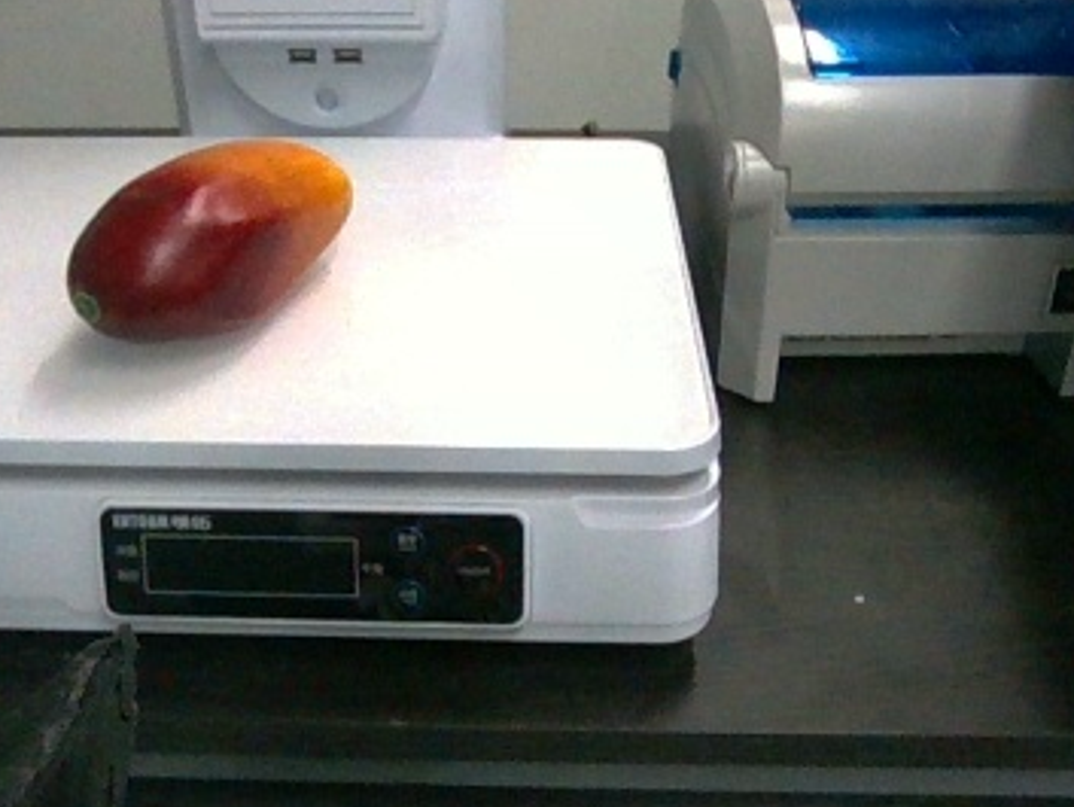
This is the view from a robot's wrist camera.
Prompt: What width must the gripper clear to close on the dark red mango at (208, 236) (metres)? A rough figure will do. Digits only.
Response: 0.06

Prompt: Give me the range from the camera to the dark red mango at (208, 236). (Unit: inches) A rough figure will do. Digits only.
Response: 16

